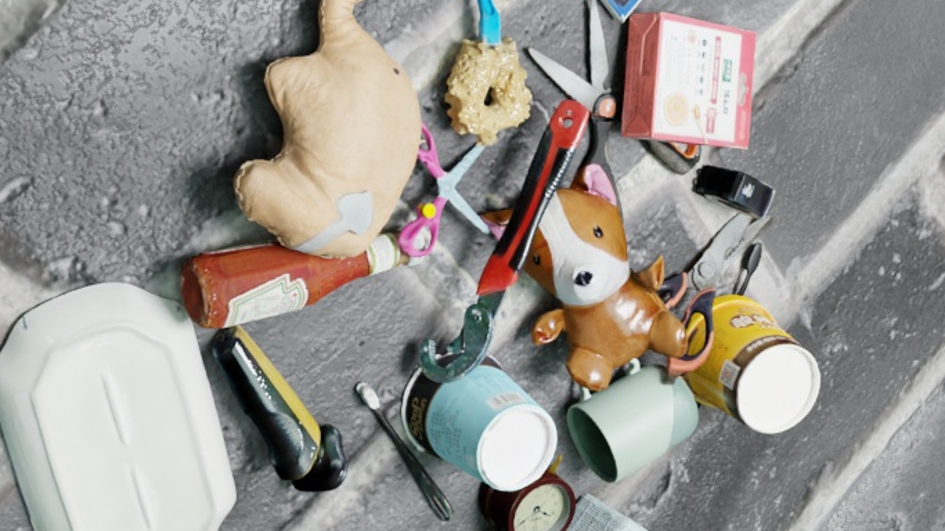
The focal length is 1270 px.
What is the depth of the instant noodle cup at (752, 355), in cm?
126.3
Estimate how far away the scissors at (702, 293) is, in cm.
125.3
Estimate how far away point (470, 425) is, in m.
1.067
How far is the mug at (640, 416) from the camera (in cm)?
123.8
